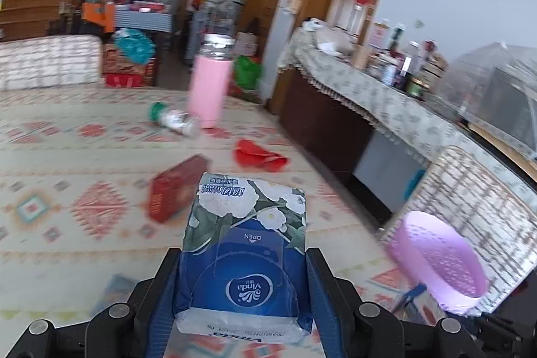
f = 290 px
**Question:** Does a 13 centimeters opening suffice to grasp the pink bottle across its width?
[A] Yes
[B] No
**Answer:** A

